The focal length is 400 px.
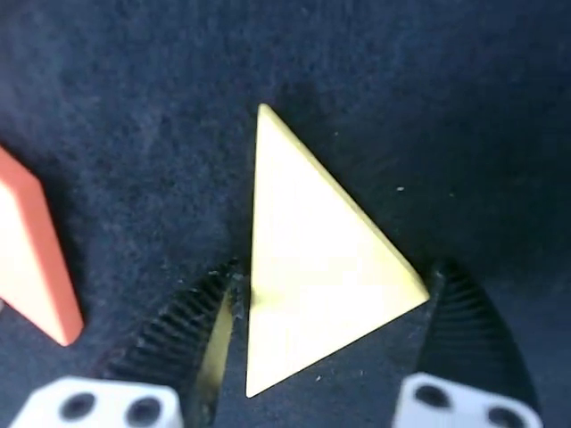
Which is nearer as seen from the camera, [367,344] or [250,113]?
[250,113]

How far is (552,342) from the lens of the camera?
12.3 centimetres

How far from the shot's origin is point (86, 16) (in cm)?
8.1

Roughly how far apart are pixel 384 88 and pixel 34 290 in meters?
0.100

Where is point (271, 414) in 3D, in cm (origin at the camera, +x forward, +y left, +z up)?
(15.3, 0.3, -7.8)

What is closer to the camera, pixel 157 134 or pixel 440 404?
pixel 440 404

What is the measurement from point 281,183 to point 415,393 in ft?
0.167

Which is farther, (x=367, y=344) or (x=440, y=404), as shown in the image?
(x=367, y=344)

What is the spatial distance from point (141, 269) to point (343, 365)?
0.237 ft

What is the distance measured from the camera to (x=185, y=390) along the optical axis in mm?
81

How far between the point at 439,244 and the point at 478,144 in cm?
2.8

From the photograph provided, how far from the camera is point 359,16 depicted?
0.079m

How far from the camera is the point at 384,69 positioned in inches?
3.30

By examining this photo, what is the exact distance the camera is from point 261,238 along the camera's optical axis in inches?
4.14

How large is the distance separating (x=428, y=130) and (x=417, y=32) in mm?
21

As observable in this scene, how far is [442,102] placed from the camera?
0.285 ft

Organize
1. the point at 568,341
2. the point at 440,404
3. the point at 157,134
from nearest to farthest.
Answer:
the point at 440,404, the point at 157,134, the point at 568,341

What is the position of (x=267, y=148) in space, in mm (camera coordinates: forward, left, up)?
(92, 3, 14)

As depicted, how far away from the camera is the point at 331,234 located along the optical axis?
3.97 inches

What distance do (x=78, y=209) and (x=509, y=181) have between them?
0.107m

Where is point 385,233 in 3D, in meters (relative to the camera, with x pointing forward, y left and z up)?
(0.104, -0.027, -0.006)

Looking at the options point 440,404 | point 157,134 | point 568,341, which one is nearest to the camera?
point 440,404

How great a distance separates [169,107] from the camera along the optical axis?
90mm
